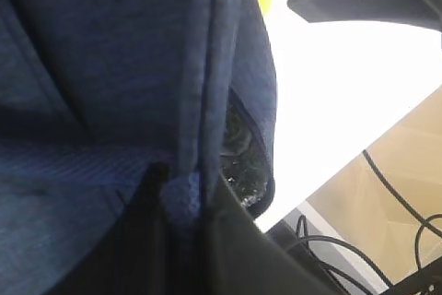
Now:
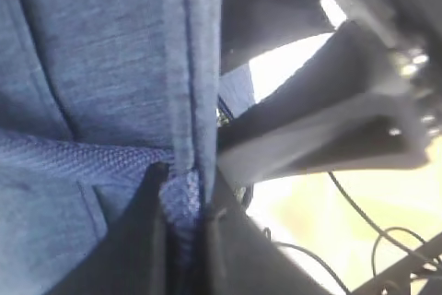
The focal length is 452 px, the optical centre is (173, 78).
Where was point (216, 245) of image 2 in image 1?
on the gripper
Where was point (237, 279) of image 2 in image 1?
on the gripper
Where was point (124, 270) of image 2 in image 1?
on the gripper
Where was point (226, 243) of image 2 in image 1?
on the gripper
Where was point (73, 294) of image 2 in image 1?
on the gripper
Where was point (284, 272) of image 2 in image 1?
on the gripper
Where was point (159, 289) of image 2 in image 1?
on the gripper
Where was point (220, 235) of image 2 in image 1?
on the gripper
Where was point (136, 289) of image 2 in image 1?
on the gripper
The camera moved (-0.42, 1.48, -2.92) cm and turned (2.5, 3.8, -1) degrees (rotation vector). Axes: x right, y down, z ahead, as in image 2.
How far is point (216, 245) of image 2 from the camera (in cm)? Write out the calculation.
Match in image 1: it moves with the camera, so can't triangulate
Depth by eye ≈ 7.9 cm
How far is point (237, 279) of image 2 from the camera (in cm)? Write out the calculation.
Match in image 1: it moves with the camera, so can't triangulate
Depth by eye ≈ 6.9 cm
